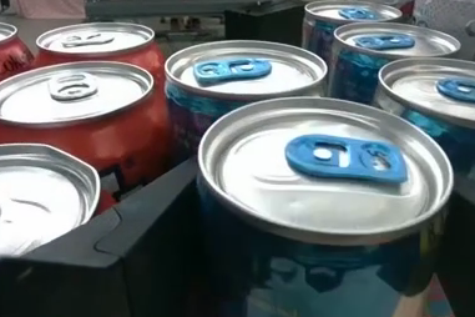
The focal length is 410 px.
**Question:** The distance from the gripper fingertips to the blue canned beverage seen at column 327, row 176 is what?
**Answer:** 3.1 cm

